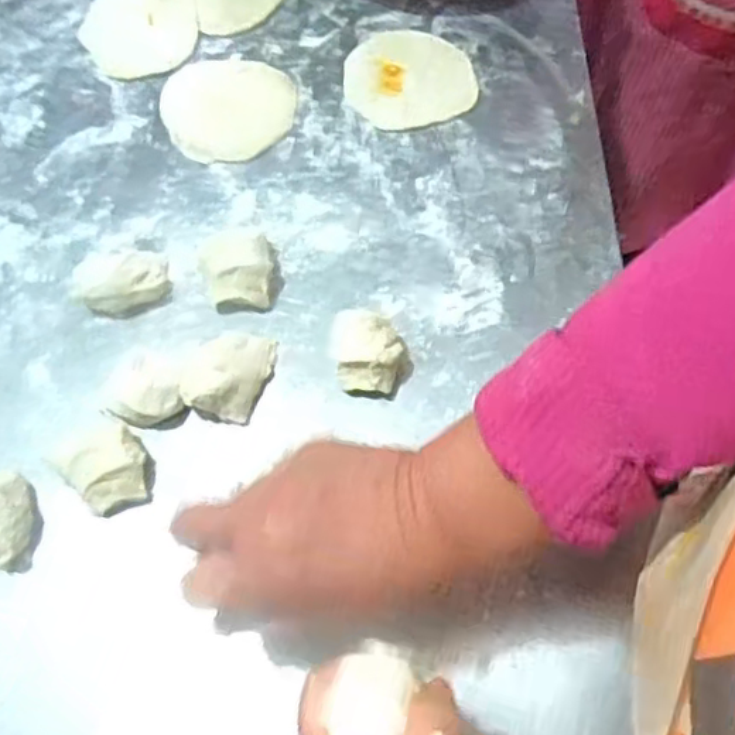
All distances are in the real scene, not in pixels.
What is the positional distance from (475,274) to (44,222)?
30.8 centimetres

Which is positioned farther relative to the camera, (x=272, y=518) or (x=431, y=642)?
(x=431, y=642)

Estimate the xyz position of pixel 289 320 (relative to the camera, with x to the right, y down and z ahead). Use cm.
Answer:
(-5.3, -3.2, 58.6)

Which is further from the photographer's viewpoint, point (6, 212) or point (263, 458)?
point (6, 212)

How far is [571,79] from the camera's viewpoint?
25.44 inches

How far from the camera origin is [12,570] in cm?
52.3

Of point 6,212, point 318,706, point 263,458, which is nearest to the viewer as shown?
point 318,706

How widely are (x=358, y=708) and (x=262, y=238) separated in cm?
32.0

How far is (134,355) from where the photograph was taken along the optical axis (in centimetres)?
57.0

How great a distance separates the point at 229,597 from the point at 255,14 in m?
0.485

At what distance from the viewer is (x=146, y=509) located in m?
0.541

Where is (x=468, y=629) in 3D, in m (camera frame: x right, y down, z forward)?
(0.057, 0.148, 0.493)

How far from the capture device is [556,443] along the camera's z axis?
0.346m

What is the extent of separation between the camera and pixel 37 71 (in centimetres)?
66.8

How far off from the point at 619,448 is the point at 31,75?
0.550 metres

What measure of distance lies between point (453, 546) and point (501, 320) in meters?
0.226

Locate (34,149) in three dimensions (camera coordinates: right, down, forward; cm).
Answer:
(-24.6, -16.2, 64.2)

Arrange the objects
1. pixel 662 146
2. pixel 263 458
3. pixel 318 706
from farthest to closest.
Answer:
pixel 662 146, pixel 263 458, pixel 318 706

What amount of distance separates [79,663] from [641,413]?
361 mm

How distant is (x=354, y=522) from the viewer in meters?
0.396

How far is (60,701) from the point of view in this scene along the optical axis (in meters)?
0.504

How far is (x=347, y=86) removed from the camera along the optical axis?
0.649 m

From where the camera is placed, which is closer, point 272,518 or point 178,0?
point 272,518
